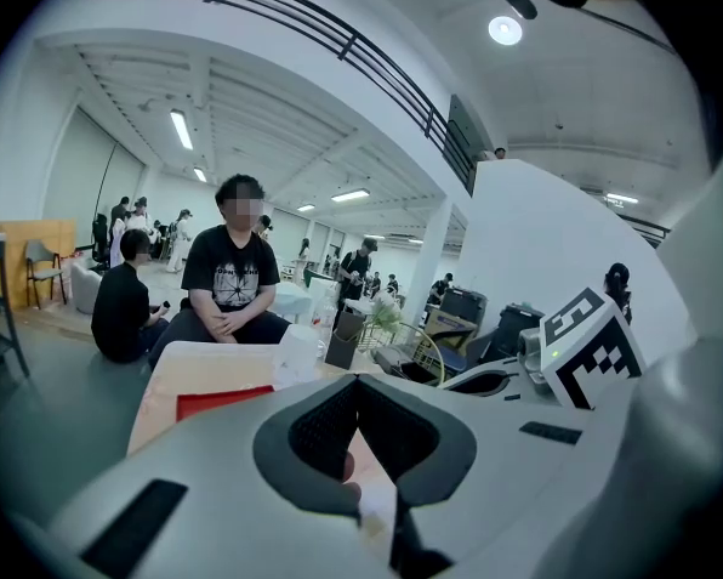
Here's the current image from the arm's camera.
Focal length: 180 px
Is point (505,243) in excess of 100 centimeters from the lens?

Yes

